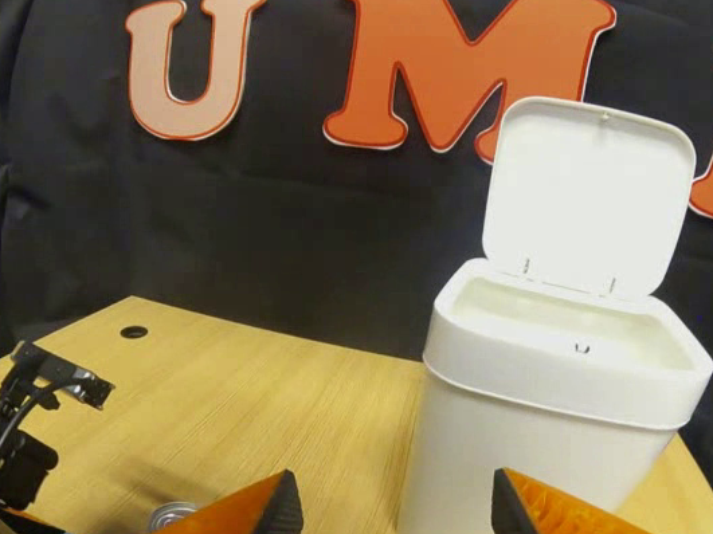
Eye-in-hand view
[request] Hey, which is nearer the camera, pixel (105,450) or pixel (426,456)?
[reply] pixel (426,456)
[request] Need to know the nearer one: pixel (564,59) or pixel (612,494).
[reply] pixel (612,494)
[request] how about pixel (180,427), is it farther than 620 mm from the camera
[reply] no
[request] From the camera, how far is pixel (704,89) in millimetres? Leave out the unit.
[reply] 364
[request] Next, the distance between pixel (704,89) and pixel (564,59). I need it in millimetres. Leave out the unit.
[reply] 194
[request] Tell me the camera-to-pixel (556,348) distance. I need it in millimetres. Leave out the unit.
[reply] 208
